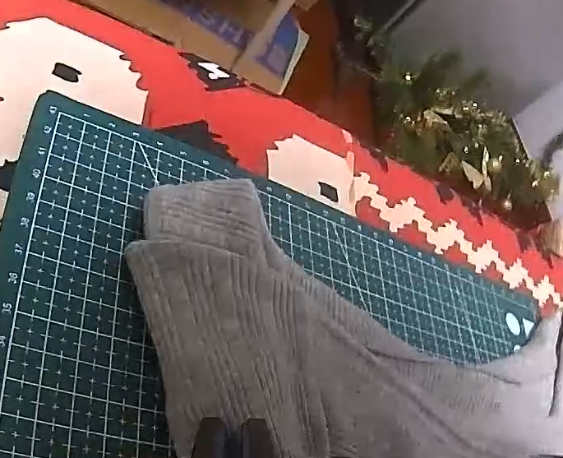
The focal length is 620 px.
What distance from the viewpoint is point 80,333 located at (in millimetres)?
168

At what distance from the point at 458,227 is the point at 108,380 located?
23.6cm

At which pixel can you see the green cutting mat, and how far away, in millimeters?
(72, 296), 172 millimeters

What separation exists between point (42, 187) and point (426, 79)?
1.315 m

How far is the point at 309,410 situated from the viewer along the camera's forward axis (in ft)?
0.597

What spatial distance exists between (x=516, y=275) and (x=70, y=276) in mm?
279

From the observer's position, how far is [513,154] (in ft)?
5.068

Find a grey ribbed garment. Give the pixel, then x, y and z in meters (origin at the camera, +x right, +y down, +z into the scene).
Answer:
[265, 346], at (-0.005, 0.036, 0.184)

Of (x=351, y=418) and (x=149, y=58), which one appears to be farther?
(x=149, y=58)

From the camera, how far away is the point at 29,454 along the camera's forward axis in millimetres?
139

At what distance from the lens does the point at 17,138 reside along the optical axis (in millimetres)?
194

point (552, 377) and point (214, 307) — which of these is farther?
point (552, 377)

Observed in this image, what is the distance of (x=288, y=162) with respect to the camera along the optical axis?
27.8 centimetres

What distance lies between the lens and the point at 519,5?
1397 millimetres

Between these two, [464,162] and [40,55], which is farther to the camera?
[464,162]

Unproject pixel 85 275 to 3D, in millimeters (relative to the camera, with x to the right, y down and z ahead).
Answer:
(-59, 14, 179)

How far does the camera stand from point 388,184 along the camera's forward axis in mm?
318

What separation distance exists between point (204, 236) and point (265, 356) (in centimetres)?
4.2

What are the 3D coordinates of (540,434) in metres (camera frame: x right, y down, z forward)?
(0.125, 0.094, 0.261)
